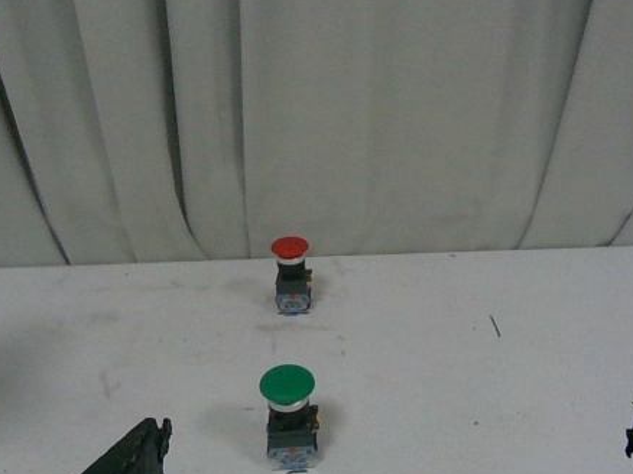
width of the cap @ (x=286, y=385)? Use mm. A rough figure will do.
35
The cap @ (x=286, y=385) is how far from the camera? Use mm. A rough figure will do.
391
